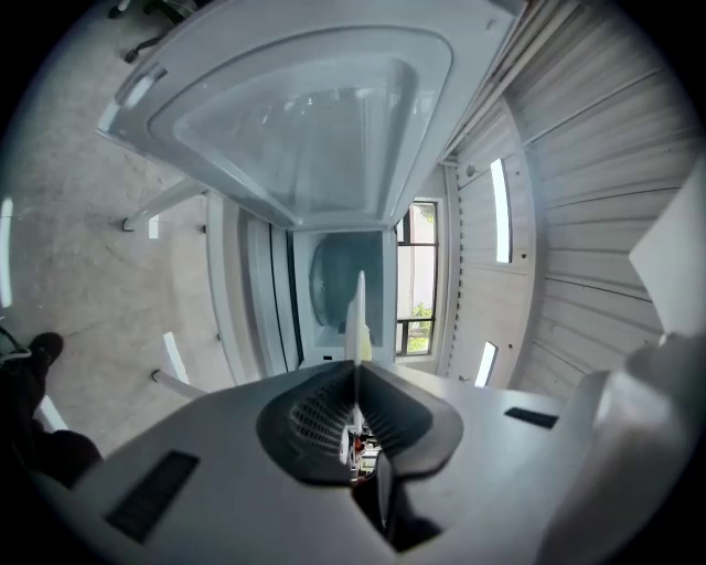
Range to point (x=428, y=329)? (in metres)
about 3.32 meters
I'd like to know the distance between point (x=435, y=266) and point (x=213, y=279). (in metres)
about 3.47 meters
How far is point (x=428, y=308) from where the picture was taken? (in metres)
about 3.29 meters
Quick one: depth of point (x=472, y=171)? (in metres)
about 1.65 meters
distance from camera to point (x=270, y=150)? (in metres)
about 0.11 meters
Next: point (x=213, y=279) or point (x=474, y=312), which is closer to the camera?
point (x=213, y=279)
